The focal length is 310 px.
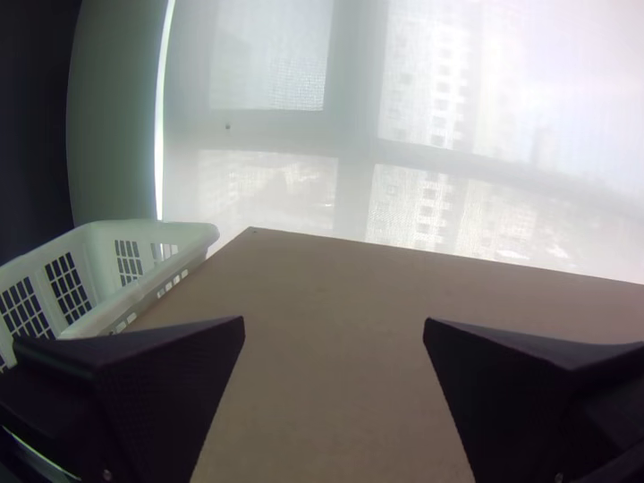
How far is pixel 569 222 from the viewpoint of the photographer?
0.61 meters

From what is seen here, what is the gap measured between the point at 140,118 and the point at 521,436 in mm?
1016

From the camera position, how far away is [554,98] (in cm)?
51.8

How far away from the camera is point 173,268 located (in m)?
0.38

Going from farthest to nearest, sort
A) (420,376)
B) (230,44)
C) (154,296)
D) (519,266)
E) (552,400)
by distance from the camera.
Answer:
(230,44), (519,266), (154,296), (420,376), (552,400)

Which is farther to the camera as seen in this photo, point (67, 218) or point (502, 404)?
point (67, 218)

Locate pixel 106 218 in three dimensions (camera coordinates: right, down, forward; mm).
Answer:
(-786, -87, 926)

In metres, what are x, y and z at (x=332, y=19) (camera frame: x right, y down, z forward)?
(0.019, -0.510, 0.574)

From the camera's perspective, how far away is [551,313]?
350mm

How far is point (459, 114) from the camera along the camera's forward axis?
59.8 centimetres

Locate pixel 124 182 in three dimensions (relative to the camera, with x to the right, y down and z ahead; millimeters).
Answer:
(-648, -197, 852)

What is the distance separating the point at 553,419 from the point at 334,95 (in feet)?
2.31

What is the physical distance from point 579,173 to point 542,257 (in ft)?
0.80

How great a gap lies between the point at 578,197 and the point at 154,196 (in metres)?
1.19

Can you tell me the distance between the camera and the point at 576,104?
50.2 cm

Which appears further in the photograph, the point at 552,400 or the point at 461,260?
the point at 461,260

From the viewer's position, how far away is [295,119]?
2.223ft

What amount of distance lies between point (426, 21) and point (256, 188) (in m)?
0.58

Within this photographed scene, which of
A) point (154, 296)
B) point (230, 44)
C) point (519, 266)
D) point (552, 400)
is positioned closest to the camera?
point (552, 400)

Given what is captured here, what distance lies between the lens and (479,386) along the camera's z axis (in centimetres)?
6.9

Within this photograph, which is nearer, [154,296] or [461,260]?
[154,296]

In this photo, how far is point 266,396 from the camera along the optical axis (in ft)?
0.74

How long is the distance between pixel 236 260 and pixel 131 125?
688mm
